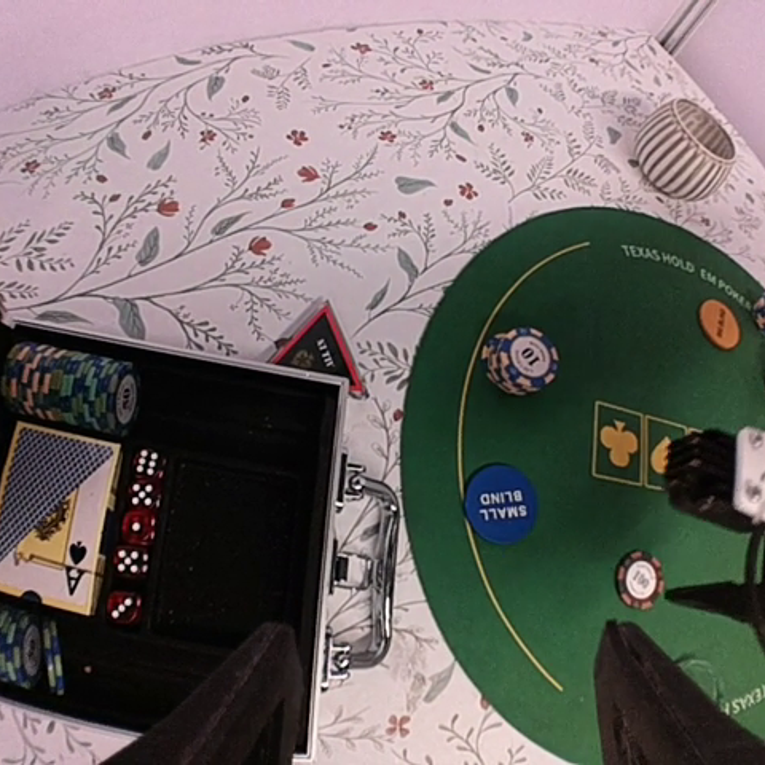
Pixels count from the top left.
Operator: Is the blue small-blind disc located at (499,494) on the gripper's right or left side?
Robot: right
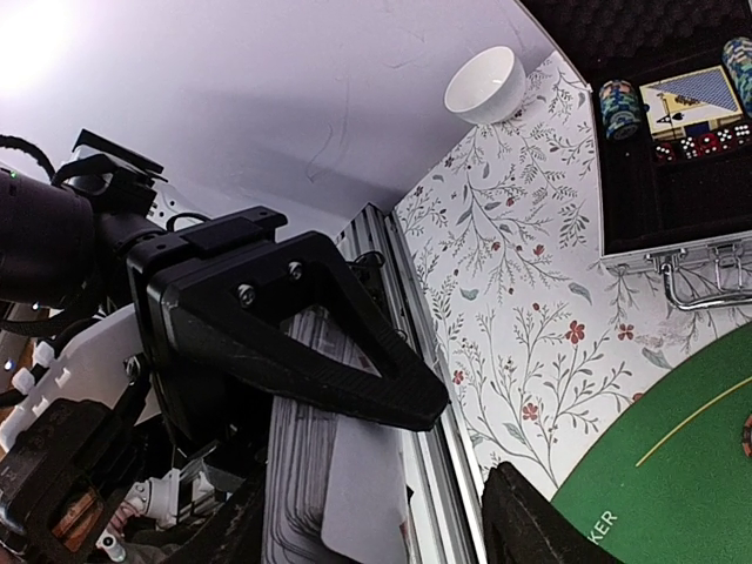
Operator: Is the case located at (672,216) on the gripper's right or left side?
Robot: right
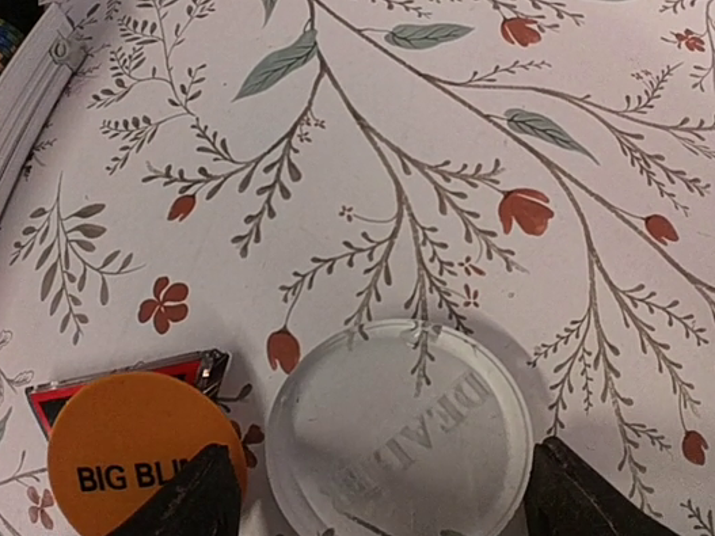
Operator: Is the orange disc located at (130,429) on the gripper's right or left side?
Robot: left
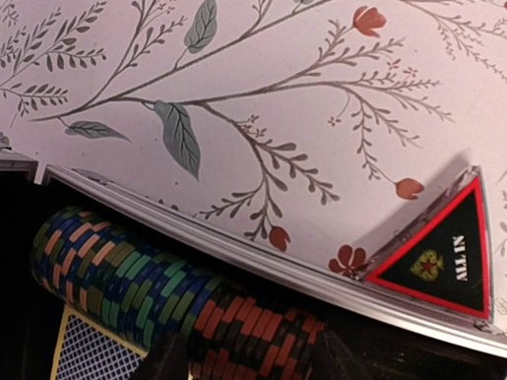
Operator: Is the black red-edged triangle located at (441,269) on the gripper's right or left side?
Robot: right
